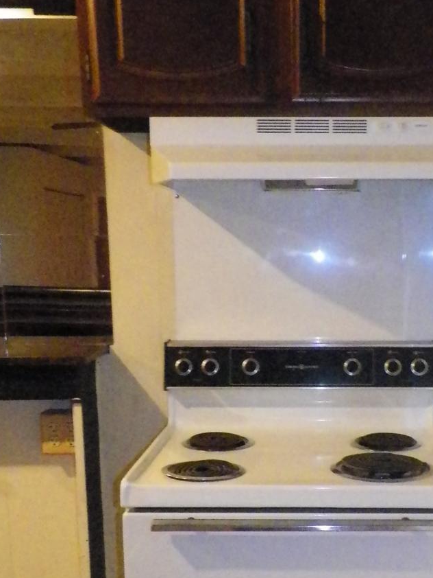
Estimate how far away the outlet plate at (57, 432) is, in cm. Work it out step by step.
Endpoints: (56, 409), (56, 456)
Physical size ~ 13.6 cm
Size in the image = 456 - 409 = 47 px
Focal length ~ 760 px
Depth = focal length * physical size / size in the image = 760 * 13.6 / 47 = 219.9 cm
